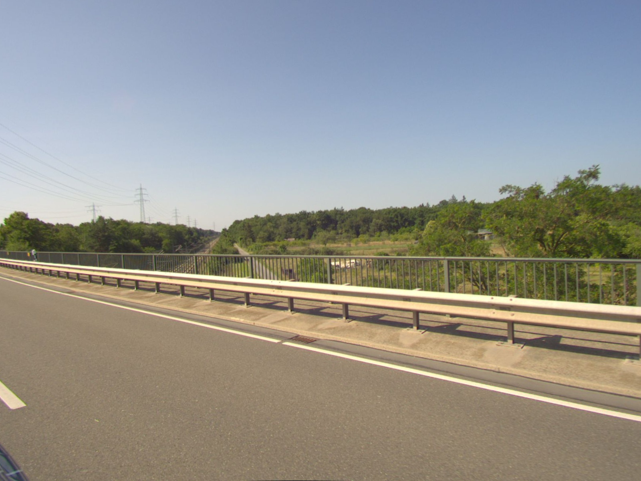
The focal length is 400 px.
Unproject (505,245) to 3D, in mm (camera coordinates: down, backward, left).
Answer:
(167, -14341, -6426)

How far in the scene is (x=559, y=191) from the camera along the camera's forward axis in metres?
11.5

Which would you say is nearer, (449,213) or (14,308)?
(14,308)

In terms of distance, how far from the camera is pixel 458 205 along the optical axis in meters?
16.6

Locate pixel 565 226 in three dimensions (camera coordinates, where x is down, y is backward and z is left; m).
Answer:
(-0.38, -11.33, -6.68)

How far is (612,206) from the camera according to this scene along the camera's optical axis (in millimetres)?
11238

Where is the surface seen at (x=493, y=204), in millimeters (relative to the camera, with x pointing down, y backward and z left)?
(-1102, -13031, -5480)

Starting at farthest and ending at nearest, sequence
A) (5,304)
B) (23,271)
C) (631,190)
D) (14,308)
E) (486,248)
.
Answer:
(23,271) > (486,248) > (631,190) > (5,304) > (14,308)

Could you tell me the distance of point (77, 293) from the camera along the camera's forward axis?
12674 mm

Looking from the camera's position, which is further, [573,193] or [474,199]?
[474,199]

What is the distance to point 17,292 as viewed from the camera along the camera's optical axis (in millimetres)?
13040

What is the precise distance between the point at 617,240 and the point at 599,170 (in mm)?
2113

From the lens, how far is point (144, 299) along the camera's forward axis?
33.7 feet

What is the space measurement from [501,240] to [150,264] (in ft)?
38.5

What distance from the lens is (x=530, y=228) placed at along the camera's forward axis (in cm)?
1168

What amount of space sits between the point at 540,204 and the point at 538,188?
2.46 feet

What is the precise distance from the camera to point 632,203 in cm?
1085

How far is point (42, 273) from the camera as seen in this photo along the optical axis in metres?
20.0

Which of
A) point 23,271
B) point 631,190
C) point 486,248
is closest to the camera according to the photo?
point 631,190

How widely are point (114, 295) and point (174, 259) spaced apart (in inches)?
76.7

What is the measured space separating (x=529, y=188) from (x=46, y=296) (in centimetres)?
1499

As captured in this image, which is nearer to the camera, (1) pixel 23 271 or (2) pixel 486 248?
(2) pixel 486 248

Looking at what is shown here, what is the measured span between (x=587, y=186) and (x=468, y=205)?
453 centimetres
